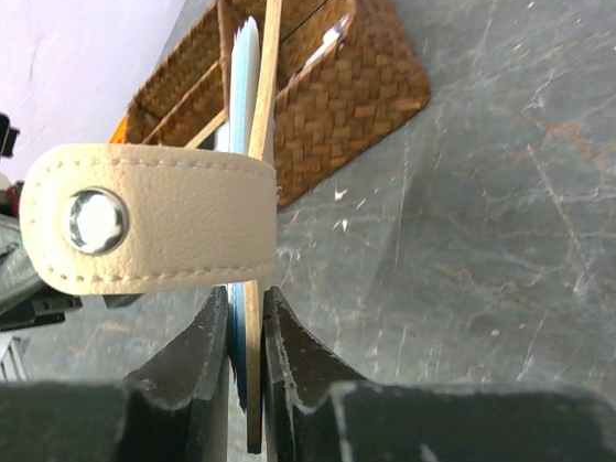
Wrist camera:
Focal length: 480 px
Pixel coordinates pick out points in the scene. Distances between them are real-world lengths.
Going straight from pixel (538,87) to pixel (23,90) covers 69.2 cm.
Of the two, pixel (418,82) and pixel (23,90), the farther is pixel (23,90).
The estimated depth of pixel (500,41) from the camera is 29.3 cm.
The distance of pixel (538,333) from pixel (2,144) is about 34.1 cm.
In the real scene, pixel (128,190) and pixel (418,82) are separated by 26.3 cm, point to point.
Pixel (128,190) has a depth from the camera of 7.6 cm.
